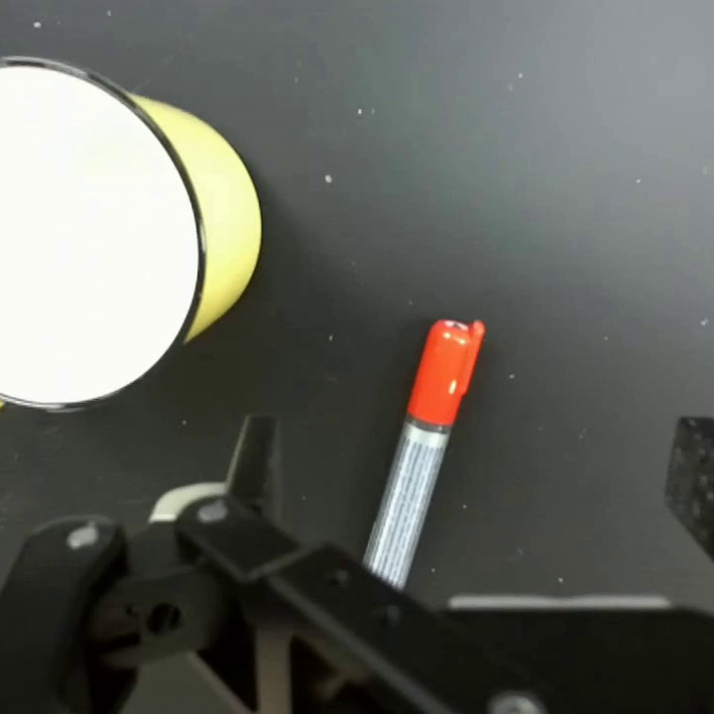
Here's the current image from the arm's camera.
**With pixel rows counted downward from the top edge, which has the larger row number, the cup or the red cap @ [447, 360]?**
The red cap

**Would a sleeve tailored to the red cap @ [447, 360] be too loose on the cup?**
No

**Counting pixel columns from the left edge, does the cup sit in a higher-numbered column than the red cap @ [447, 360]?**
No

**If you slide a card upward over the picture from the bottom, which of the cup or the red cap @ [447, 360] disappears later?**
The cup

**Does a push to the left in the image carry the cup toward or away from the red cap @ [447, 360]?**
Away from

